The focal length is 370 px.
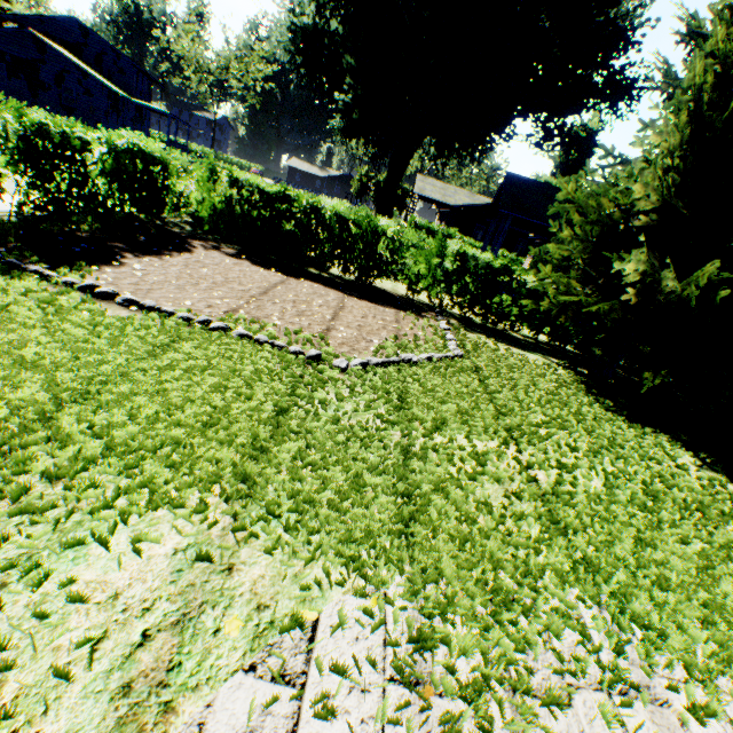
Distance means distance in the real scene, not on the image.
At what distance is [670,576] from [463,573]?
1984 millimetres

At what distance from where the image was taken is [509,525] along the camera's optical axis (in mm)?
3094

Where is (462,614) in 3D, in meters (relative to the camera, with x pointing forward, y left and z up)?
(2.21, -0.58, -1.50)

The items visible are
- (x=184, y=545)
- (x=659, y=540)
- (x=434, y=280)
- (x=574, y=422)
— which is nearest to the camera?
(x=184, y=545)

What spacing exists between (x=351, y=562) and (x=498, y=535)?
4.20 feet

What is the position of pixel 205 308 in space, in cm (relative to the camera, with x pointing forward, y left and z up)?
(543, 239, 86)

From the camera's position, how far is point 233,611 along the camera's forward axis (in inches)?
75.3

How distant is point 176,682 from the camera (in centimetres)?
160

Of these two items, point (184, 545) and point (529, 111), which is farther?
point (529, 111)

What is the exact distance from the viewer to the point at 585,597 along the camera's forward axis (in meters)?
2.68

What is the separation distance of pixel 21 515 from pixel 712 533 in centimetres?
594

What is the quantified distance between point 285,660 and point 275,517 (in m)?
0.86

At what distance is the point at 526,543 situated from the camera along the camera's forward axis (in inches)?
116

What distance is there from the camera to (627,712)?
2.04 metres

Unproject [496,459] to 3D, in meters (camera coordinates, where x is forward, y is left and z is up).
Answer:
(4.02, -1.43, -1.02)

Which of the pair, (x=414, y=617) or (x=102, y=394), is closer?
(x=414, y=617)

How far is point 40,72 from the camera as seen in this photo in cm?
3284

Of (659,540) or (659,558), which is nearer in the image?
(659,558)

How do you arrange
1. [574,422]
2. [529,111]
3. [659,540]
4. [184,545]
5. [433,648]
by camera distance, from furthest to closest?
[529,111], [574,422], [659,540], [184,545], [433,648]

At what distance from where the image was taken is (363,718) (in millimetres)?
1669

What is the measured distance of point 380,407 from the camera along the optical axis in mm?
4289

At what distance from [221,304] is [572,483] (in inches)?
212

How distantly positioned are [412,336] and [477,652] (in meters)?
5.75
